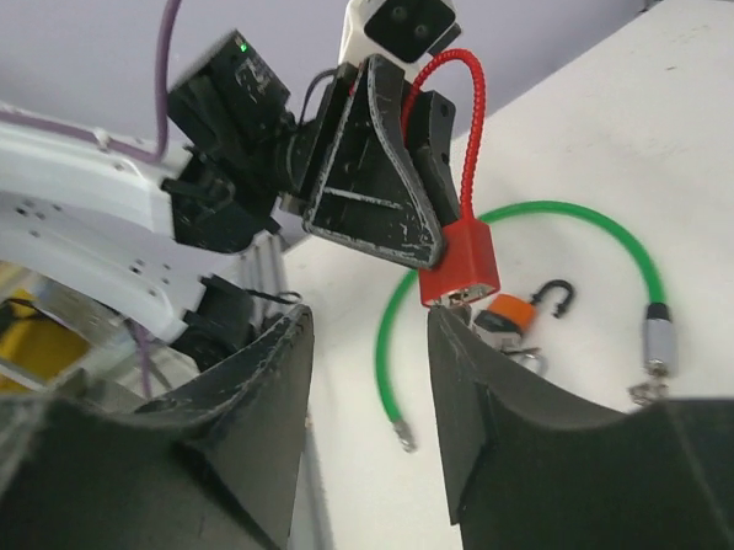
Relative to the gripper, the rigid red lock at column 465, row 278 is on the right.
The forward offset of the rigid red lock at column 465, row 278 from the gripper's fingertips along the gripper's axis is 0.03 meters.
